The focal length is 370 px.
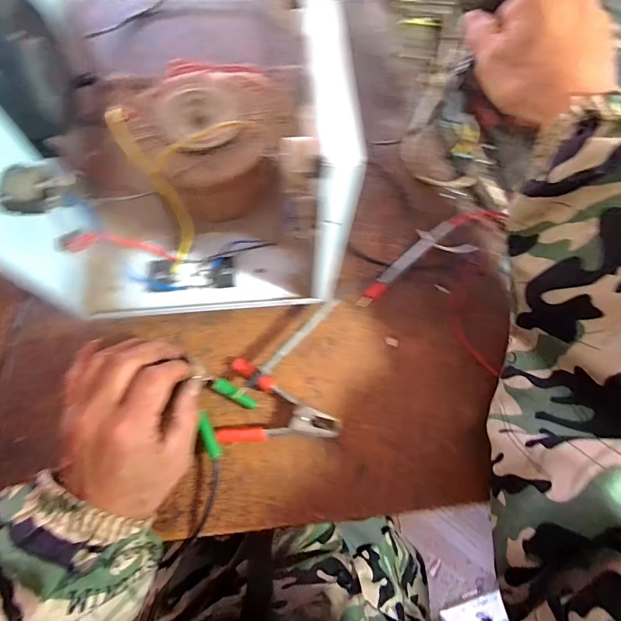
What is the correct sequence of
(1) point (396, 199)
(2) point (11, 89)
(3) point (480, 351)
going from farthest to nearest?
(1) point (396, 199)
(3) point (480, 351)
(2) point (11, 89)

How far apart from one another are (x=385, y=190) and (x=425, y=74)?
0.564 ft

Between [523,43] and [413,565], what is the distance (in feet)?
2.383

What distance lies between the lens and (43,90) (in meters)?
0.242

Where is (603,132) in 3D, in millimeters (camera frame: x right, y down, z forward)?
(180, -109, 230)

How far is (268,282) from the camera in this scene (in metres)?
0.363

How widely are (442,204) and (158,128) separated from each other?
11.46 inches

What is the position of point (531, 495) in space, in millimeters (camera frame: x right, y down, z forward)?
(157, 132, 266)

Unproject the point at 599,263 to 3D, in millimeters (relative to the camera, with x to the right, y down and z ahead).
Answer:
(184, -30, 239)

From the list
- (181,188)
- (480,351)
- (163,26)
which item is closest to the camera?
(181,188)

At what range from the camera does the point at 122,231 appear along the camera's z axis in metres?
0.383

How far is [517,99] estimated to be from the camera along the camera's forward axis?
26.7 centimetres

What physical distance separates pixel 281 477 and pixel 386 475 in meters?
0.091

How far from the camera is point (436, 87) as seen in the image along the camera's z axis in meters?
0.446

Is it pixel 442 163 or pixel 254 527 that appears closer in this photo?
pixel 254 527

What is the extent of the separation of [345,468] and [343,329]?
12.5 centimetres

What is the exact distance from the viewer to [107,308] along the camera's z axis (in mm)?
334

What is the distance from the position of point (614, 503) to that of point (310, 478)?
0.207 meters

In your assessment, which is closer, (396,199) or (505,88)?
(505,88)

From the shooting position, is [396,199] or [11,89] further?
[396,199]

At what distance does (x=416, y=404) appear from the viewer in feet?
1.134

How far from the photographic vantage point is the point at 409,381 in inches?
13.93

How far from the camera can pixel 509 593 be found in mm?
299
